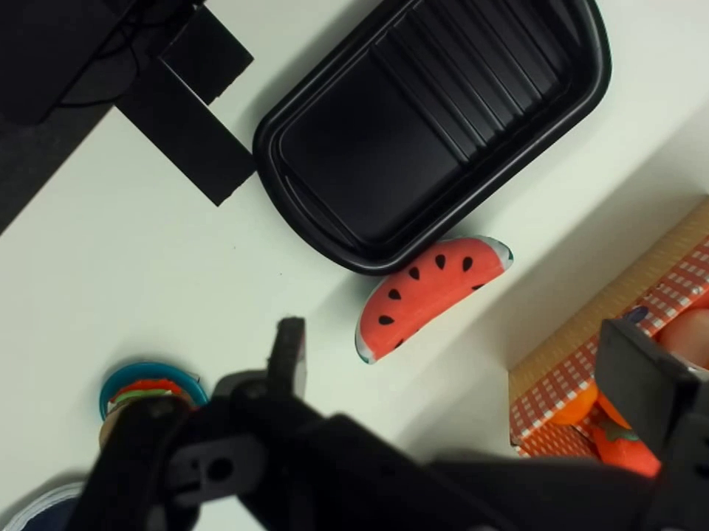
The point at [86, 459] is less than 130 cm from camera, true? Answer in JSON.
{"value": true}

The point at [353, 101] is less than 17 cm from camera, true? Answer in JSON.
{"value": false}

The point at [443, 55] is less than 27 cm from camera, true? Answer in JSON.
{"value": false}

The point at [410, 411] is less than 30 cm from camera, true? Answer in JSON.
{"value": false}

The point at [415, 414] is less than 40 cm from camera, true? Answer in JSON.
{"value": false}

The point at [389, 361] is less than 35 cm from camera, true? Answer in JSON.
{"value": false}

